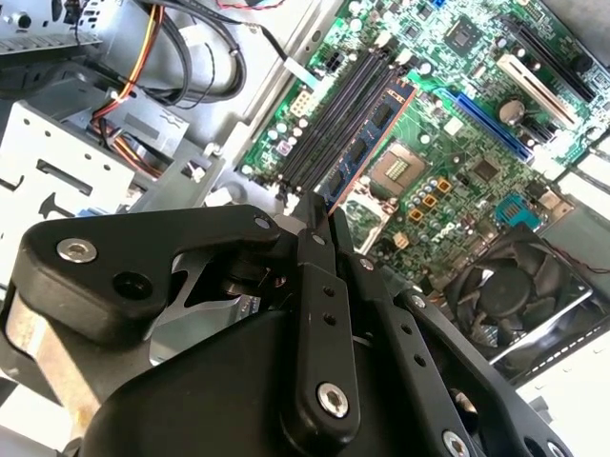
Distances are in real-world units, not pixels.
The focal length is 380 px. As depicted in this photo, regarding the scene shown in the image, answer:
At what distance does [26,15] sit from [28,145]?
0.090 meters

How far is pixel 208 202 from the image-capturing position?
1.081 ft

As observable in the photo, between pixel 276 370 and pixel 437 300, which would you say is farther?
pixel 437 300

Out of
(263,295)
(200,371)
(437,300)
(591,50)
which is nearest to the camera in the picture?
(200,371)

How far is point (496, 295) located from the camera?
29.6 centimetres

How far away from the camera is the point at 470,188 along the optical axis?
35.2 centimetres

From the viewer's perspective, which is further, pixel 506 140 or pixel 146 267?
pixel 506 140

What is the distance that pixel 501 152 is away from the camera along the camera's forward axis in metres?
0.334

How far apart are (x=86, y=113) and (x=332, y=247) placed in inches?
9.89

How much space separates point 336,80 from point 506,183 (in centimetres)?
18.5

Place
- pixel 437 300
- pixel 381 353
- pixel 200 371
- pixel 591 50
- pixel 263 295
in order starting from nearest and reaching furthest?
pixel 200 371 → pixel 381 353 → pixel 263 295 → pixel 591 50 → pixel 437 300

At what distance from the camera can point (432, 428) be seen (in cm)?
6.4

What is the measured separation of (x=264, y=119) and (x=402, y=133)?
12.1 centimetres

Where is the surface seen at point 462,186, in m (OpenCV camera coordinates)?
(0.148, -0.039, 0.351)

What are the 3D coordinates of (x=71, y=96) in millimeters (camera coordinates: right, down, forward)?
(-165, -93, 265)

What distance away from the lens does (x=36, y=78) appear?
0.773 ft

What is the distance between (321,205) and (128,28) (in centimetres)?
26.0

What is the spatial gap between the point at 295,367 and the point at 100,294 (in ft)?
0.118

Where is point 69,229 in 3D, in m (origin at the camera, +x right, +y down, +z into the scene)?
(-0.046, 0.000, 0.073)

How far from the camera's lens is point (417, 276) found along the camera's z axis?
15.82 inches

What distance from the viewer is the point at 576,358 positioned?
9.59 inches

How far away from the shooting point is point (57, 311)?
6.5cm

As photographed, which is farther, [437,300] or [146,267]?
[437,300]
